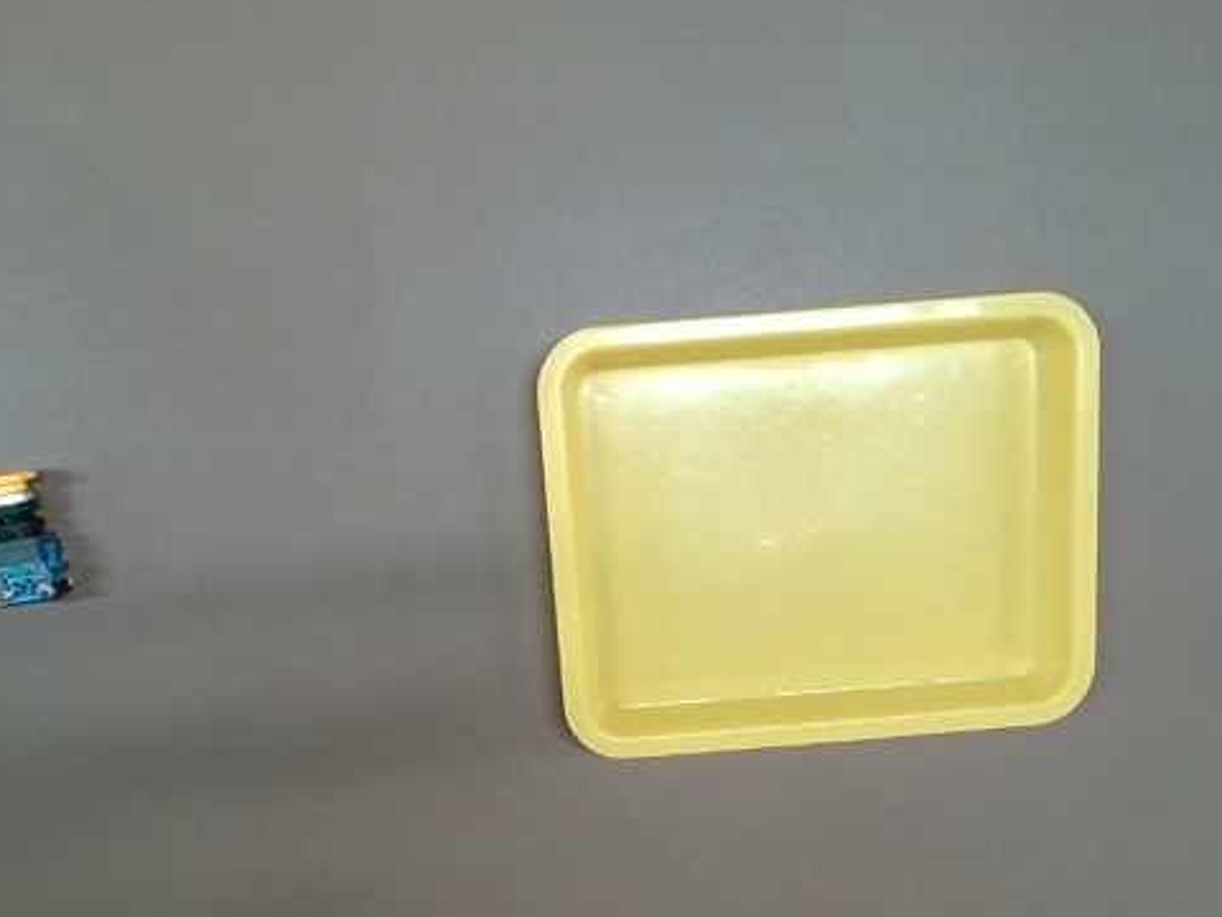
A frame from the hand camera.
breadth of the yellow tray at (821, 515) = 0.332 m.
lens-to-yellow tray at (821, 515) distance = 0.616 m.
